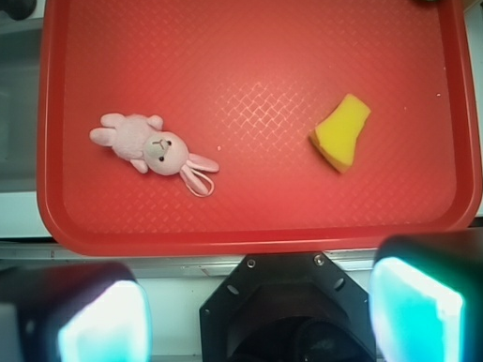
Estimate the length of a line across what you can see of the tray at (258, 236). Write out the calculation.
Physical span ≈ 40.1 cm
Opposite edges: (40, 98), (474, 98)
Span in the image = 474 - 40 = 434 px
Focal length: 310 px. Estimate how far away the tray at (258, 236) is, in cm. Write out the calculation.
Distance from the camera = focal length · physical span / span in the image = 310 · 40.1 / 434 = 28.6 cm
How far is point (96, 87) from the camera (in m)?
0.28
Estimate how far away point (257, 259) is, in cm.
26.9
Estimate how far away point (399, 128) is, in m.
0.29
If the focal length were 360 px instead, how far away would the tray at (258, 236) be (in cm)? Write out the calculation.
Distance from the camera = focal length · physical span / span in the image = 360 · 40.1 / 434 = 33.3 cm
